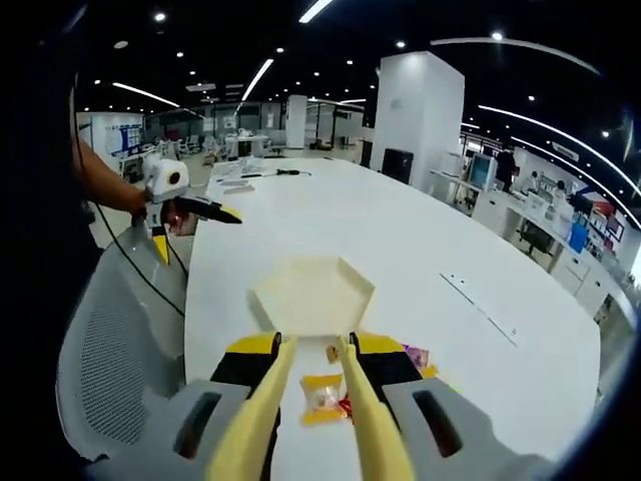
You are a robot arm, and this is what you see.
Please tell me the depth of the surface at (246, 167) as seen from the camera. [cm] about 119.1 centimeters
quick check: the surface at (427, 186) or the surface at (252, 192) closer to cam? the surface at (252, 192)
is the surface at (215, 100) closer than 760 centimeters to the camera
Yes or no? yes
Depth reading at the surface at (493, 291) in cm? about 41.6 centimeters
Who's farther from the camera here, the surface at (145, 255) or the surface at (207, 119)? the surface at (207, 119)
